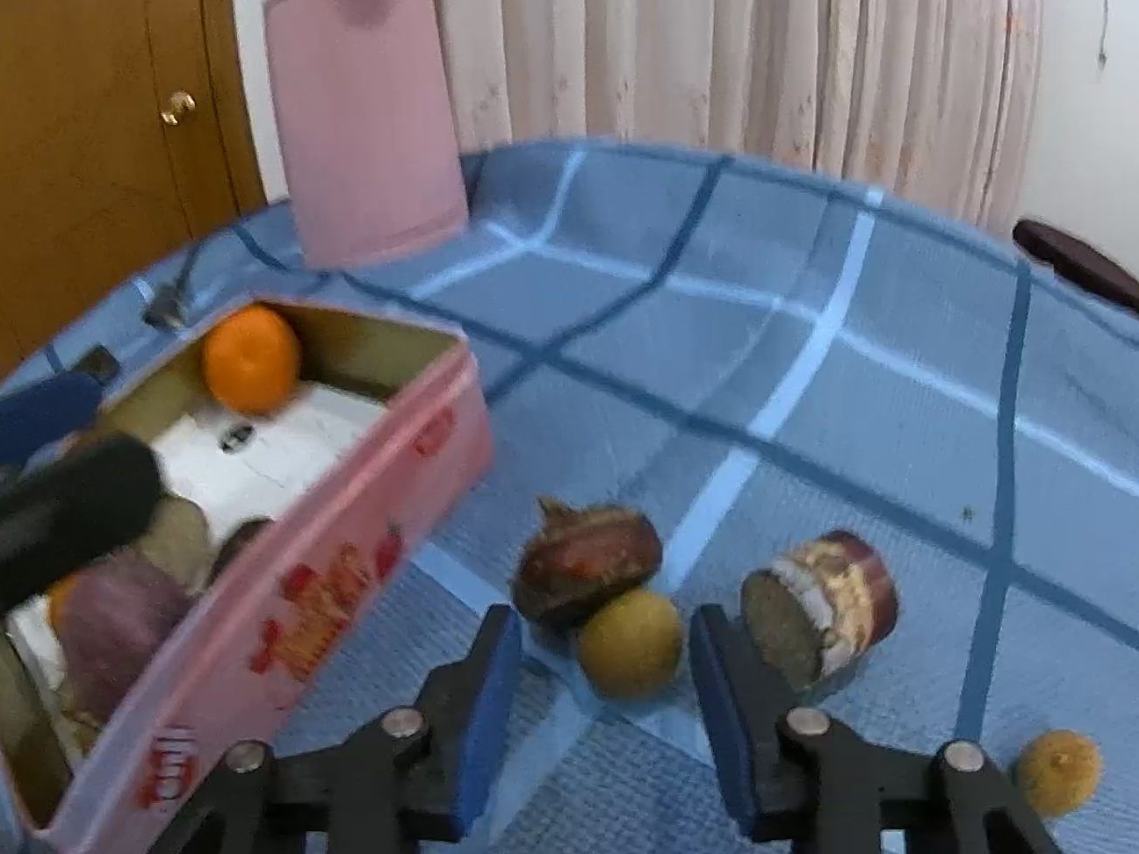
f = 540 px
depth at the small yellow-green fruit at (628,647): 0.119 m
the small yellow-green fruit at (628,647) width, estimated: 0.026 m
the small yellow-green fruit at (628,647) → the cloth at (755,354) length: 0.163 m
